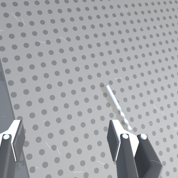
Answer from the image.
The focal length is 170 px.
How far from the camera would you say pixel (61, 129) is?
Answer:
about 21.4 cm
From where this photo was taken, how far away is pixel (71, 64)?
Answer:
about 23.7 cm
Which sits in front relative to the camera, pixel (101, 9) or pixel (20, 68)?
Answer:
pixel (20, 68)
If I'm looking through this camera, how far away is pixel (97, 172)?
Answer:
about 22.1 cm
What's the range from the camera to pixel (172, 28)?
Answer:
about 33.2 cm
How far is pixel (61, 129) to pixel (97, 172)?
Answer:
about 7.2 cm
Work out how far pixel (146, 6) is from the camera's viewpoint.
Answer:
about 31.7 cm
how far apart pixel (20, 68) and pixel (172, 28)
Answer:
about 28.2 cm
